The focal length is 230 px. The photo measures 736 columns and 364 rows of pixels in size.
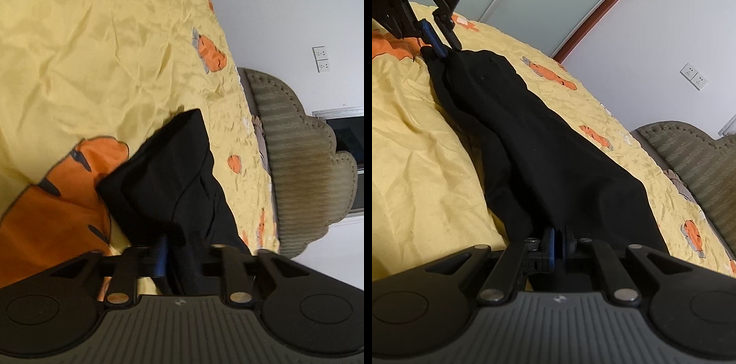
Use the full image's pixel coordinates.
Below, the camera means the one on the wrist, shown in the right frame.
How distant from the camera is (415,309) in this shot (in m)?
0.04

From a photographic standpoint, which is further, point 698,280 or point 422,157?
point 422,157

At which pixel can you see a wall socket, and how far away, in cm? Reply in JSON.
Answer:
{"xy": [694, 76], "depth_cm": 111.1}

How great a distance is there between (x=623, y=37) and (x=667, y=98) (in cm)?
51.4

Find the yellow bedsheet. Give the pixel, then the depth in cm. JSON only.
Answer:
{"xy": [389, 168], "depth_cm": 11.0}

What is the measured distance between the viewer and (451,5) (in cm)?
16.5

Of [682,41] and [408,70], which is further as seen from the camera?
[682,41]

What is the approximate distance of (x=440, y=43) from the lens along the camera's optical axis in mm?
202

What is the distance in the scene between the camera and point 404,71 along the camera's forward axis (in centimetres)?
17.3

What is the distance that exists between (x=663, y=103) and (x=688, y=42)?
0.47 meters

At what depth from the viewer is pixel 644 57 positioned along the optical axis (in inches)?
48.28

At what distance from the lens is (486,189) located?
14.4 centimetres

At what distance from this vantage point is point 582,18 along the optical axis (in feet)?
4.15

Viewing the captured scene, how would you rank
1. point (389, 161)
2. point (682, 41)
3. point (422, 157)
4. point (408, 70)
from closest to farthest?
point (389, 161) → point (422, 157) → point (408, 70) → point (682, 41)

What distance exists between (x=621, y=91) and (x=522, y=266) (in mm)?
1490

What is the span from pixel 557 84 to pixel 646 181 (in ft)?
1.08

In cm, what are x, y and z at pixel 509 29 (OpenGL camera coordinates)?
(-24.2, 79.9, -97.7)

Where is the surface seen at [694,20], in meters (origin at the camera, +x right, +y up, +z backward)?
(0.923, 1.066, -0.991)

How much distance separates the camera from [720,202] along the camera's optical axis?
3.747 feet
